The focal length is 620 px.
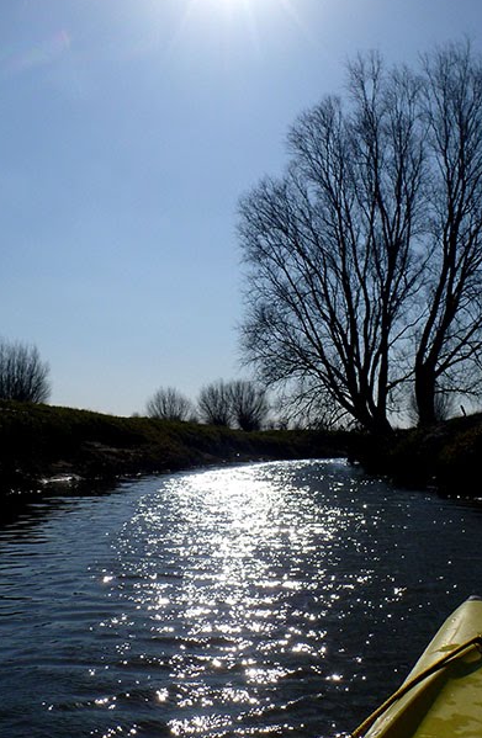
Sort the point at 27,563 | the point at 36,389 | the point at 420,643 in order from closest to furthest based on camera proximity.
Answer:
the point at 420,643
the point at 27,563
the point at 36,389

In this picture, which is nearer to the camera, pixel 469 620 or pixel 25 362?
pixel 469 620

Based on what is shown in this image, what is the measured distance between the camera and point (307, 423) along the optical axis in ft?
63.7

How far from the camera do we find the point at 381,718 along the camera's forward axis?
7.88ft

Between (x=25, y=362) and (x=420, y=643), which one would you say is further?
(x=25, y=362)

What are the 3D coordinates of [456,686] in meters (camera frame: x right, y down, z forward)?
(0.98, 1.45, 2.67)

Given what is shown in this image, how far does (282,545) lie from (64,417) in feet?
47.2

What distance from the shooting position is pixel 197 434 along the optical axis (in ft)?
106

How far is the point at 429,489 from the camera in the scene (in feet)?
44.6

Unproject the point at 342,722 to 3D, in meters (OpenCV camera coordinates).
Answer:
(0.50, 1.76, 2.92)

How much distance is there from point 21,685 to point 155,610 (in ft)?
5.13

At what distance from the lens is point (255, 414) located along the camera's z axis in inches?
2563

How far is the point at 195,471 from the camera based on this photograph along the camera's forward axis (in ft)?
78.3

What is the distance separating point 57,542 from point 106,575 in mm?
1869

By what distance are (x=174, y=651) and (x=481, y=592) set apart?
285cm

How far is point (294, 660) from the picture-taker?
12.3 ft

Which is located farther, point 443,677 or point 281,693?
point 281,693

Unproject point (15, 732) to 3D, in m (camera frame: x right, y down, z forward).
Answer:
(-1.10, 1.77, 2.88)

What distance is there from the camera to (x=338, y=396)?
19.8 metres

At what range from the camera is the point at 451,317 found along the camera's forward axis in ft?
59.3

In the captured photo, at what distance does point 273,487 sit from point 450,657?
13.1 metres

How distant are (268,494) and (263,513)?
11.1 feet

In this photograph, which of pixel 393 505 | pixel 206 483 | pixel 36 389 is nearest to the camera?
pixel 393 505
